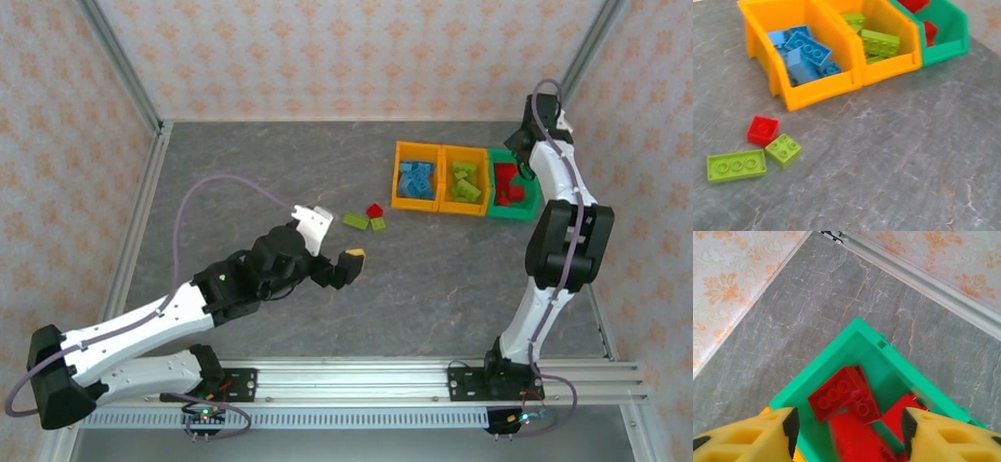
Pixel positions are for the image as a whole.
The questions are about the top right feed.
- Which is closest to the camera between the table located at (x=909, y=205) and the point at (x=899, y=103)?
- It's the table located at (x=909, y=205).
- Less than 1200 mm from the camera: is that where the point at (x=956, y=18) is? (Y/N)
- Y
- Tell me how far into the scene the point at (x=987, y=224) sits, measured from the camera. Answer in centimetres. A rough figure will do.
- Close to 37 cm.
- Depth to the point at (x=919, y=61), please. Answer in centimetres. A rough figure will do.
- The camera is 50 cm from the point at (x=919, y=61).
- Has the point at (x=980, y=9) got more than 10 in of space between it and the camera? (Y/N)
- Y
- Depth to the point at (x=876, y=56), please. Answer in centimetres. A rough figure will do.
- Around 52 cm.
